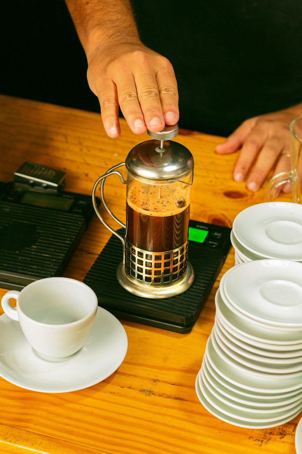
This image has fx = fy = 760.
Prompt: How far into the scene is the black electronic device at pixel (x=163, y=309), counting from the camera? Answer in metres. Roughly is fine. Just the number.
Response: 0.84

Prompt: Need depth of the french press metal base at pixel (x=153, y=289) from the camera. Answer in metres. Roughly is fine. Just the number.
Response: 0.86

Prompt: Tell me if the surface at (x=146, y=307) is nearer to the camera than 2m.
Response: yes

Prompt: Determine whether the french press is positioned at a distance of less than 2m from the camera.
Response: yes

